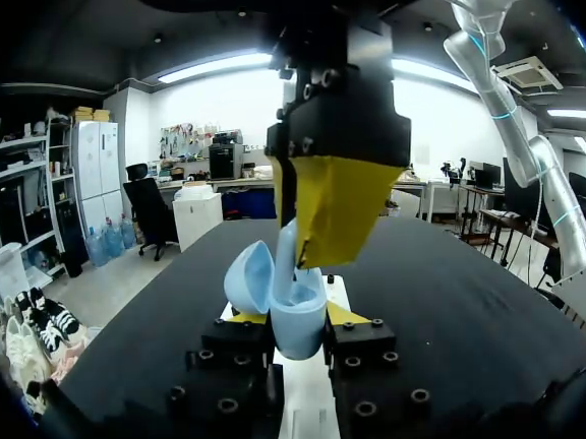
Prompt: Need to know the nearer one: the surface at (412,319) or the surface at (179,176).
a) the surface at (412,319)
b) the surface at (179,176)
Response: a) the surface at (412,319)

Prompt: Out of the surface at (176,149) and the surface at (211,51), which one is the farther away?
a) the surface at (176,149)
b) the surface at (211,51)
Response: a) the surface at (176,149)

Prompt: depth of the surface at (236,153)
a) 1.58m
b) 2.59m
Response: b) 2.59m

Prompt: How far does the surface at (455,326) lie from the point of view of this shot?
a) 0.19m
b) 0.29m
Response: a) 0.19m

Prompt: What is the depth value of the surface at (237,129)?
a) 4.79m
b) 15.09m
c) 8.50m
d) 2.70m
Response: d) 2.70m

